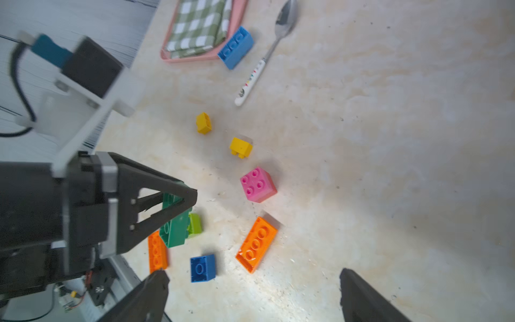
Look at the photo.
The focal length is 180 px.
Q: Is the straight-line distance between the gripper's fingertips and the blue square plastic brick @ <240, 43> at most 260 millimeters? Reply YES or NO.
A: NO
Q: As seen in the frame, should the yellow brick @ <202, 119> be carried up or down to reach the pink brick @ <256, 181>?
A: down
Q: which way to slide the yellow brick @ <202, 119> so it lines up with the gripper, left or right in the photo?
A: right
